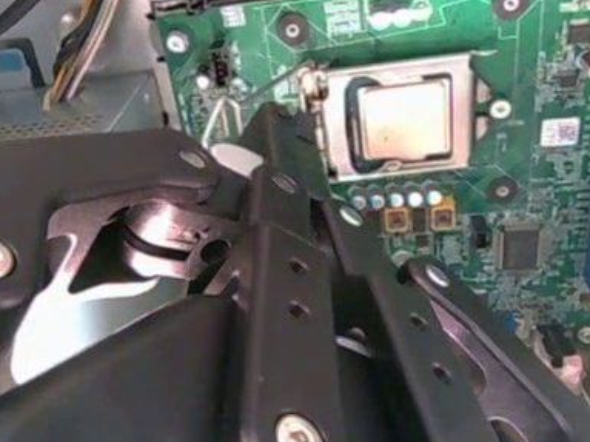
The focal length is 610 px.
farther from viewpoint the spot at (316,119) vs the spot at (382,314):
The spot at (316,119)
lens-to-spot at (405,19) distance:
210 millimeters
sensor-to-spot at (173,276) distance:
113 millimeters
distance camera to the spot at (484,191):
255 millimeters
